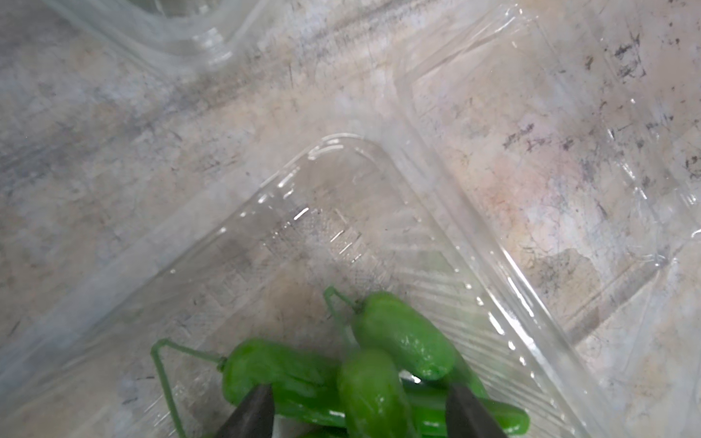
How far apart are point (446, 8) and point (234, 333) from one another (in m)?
0.156

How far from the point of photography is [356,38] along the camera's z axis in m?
0.136

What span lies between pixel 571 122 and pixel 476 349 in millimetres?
113

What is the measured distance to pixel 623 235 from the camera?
0.164 metres

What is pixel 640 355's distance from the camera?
0.166 m

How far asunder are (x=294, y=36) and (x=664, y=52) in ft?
0.646

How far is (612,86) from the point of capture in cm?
16.4

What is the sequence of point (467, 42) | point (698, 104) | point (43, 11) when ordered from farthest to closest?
point (698, 104) > point (467, 42) > point (43, 11)

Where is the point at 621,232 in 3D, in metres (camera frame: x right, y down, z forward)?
(0.139, 0.006, 0.164)

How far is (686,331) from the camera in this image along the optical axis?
0.173 m

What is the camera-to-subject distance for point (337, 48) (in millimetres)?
135

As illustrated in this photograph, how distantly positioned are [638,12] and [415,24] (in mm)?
129

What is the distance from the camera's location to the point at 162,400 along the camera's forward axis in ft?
0.398

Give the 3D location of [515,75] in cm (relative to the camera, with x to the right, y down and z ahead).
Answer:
(7.7, -6.3, 15.2)

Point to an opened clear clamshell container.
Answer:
(344, 218)

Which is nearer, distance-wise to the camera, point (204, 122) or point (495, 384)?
point (204, 122)

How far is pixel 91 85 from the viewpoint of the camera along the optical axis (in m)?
0.118

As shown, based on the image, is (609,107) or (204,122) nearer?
(204,122)
